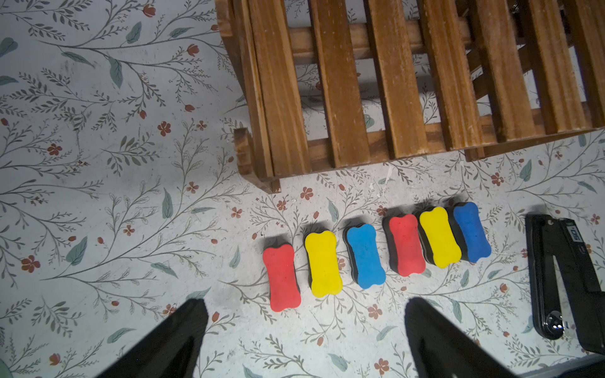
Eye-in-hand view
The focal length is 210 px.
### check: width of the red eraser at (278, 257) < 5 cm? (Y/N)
Y

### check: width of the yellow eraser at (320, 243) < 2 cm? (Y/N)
N

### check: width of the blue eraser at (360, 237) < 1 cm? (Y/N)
N

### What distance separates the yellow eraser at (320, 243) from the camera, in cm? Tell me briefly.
Approximately 25.4 cm.

